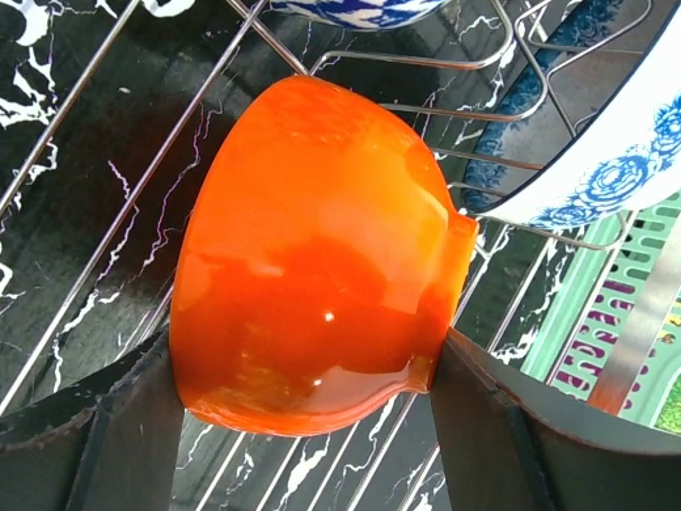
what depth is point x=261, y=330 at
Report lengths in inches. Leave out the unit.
4.3
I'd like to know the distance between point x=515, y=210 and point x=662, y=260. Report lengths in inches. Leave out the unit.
3.8
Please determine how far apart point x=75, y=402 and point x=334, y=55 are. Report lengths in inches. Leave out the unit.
7.4
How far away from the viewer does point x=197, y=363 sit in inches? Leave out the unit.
4.5
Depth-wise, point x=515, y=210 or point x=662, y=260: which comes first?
point x=515, y=210
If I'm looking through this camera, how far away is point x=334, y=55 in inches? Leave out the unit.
9.0
